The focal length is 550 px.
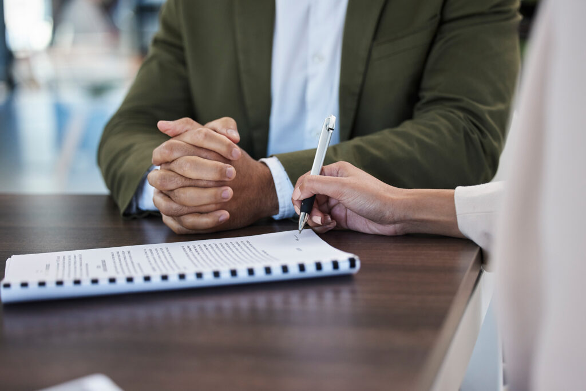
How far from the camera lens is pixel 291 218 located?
2.97 ft

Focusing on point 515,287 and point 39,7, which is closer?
point 515,287

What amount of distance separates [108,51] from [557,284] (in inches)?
280

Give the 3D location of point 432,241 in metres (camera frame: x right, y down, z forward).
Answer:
(0.19, 0.06, 0.74)

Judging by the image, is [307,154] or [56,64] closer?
[307,154]

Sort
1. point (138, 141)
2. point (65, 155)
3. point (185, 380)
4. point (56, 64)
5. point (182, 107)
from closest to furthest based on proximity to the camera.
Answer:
1. point (185, 380)
2. point (138, 141)
3. point (182, 107)
4. point (65, 155)
5. point (56, 64)

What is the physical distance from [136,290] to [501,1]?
99cm

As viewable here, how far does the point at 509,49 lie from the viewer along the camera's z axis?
3.77 feet

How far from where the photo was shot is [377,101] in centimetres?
123

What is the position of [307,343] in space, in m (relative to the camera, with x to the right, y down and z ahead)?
(0.01, 0.11, 0.42)

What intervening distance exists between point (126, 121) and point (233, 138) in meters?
0.45

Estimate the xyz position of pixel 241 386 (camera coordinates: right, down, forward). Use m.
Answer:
(-0.03, 0.12, 0.35)

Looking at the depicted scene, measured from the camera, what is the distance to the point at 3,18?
7105mm

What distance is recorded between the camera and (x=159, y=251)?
2.15 feet

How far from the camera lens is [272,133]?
1339 mm

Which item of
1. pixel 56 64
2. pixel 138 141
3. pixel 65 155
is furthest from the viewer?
pixel 56 64

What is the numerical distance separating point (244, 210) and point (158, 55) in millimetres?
693

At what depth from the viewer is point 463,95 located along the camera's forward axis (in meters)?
1.11

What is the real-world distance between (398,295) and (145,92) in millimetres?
967

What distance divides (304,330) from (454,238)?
15.1 inches

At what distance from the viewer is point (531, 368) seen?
0.40 meters

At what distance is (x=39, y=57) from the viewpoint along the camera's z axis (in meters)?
7.39

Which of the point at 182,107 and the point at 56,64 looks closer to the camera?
the point at 182,107
